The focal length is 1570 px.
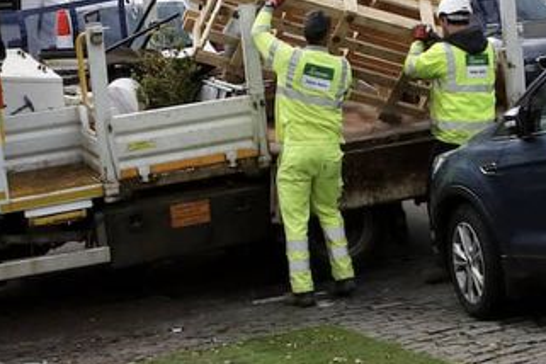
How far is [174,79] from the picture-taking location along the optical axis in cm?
1128

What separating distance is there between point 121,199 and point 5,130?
3.10 ft

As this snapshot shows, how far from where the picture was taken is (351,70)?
1118cm

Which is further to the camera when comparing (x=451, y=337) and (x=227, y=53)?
(x=227, y=53)

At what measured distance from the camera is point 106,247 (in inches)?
413

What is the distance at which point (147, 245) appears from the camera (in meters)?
10.6

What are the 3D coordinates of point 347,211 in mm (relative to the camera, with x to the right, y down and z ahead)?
(541, 215, 11354)

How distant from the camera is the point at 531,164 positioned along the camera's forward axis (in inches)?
354

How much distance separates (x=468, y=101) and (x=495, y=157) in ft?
4.48

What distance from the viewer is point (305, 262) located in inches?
415

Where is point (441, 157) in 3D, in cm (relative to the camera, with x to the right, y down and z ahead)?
(108, -16, 1005)

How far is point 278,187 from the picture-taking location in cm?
1057

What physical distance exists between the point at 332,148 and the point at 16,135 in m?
2.17

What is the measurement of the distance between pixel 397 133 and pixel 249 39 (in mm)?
1309

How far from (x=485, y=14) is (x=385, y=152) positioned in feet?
21.7

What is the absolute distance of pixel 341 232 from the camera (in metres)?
10.7

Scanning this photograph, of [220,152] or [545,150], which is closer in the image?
[545,150]

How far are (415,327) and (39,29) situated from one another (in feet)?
42.1

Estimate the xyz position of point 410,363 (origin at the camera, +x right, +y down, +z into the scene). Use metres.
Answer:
(0.75, 0.99, 8.56)

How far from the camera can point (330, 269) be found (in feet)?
36.2
